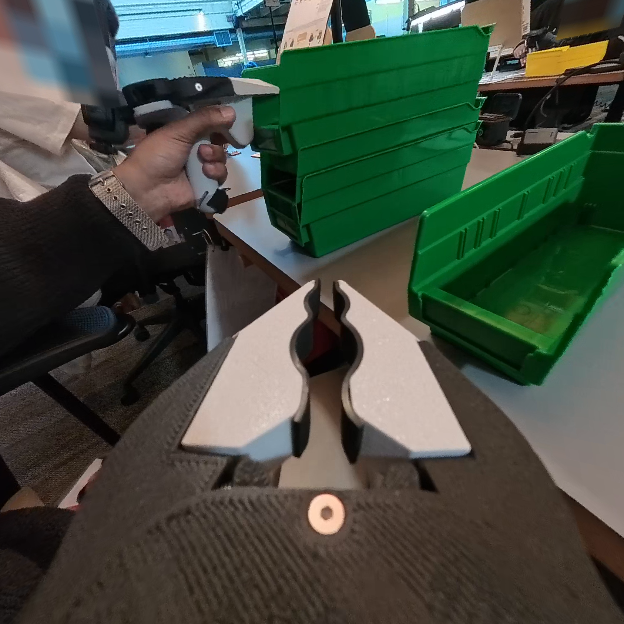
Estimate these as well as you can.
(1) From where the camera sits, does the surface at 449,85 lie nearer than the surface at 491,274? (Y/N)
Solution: N
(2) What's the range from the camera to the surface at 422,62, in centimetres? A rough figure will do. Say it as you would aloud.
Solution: thirty centimetres
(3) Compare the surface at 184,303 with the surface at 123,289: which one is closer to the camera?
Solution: the surface at 123,289
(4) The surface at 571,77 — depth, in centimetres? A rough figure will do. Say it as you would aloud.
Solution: one hundred thirty-one centimetres
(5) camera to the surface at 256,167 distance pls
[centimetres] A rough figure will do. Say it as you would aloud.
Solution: eighty-one centimetres
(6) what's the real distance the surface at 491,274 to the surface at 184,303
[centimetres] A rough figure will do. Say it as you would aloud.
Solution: one hundred twenty centimetres
